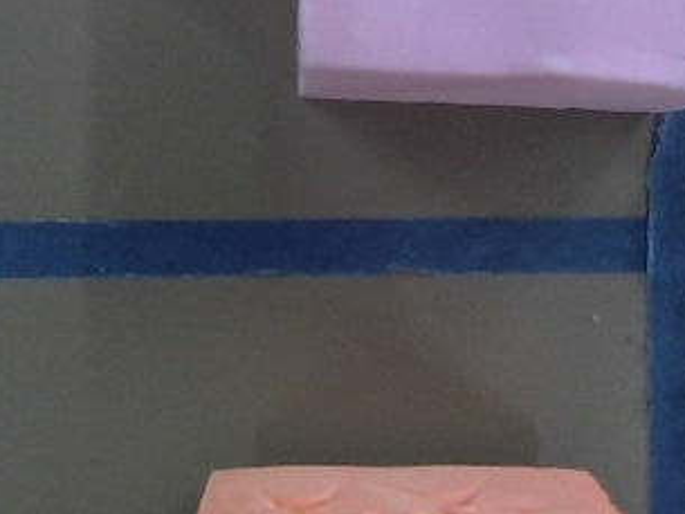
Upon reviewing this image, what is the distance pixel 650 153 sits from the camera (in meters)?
0.181

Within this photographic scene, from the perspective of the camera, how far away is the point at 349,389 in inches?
7.16

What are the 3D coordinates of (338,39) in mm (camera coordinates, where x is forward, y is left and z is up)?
(118, 1, 25)

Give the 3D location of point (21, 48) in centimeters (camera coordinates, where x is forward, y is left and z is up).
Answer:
(17.4, 5.4, 3.5)

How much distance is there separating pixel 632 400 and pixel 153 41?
0.103m

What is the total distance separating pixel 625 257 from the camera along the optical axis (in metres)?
0.182

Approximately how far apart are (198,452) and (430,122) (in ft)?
0.226

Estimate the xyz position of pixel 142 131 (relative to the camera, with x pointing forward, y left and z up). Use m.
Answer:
(0.176, 0.034, 0.021)

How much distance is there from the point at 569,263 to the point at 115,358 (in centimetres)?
7.9

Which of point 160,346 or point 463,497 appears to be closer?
point 463,497

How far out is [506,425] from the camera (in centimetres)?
18.4

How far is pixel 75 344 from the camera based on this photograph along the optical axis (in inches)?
7.04

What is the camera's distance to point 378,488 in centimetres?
15.5

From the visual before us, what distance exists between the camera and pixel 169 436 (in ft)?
0.594

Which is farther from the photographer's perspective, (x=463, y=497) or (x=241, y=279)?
(x=241, y=279)

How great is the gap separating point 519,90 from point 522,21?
0.016 m

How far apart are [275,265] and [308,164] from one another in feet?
0.060

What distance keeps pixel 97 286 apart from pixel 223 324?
0.022 meters

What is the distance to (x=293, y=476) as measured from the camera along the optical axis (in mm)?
160

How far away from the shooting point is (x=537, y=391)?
0.184 m

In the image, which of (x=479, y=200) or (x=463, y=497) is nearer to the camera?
(x=463, y=497)
